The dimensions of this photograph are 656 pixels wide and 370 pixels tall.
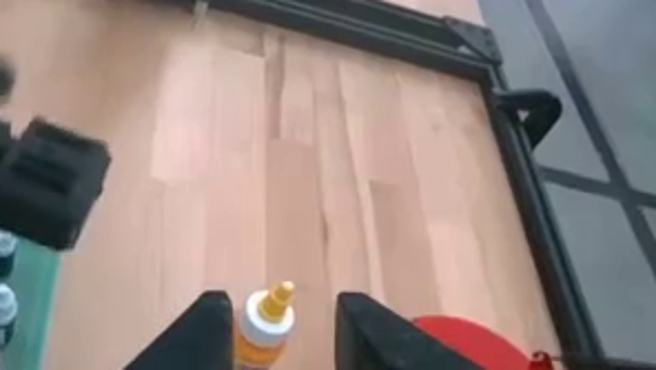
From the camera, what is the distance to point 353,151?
2.156 feet

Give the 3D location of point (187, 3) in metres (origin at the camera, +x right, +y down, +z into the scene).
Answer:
(-0.139, -0.178, 0.701)

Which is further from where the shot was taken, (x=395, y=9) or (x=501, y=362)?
(x=395, y=9)

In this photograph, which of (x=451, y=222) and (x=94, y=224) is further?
(x=451, y=222)

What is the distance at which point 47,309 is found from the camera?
422mm

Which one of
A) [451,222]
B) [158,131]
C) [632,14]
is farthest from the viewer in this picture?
[632,14]

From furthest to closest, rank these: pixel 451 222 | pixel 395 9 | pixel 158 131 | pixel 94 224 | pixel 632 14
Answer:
pixel 632 14, pixel 395 9, pixel 451 222, pixel 158 131, pixel 94 224

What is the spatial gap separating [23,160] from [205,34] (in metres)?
0.47

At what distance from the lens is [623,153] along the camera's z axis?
281.2 cm

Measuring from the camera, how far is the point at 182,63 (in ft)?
2.12

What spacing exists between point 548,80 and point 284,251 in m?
2.62

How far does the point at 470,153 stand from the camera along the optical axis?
28.73 inches

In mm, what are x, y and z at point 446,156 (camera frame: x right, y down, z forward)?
(108, -26, 710)

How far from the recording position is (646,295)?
2265mm

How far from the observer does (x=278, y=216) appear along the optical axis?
22.22 inches

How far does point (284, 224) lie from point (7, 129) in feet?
1.03

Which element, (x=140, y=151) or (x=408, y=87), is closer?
(x=140, y=151)

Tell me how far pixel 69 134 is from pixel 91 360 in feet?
0.65

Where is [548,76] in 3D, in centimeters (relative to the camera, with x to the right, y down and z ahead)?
(83.7, -41.8, 300.7)

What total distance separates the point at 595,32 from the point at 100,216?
3.35 m

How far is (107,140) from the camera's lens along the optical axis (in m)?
0.55

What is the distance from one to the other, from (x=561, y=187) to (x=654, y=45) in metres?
1.50

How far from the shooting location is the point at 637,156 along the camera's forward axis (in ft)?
9.32
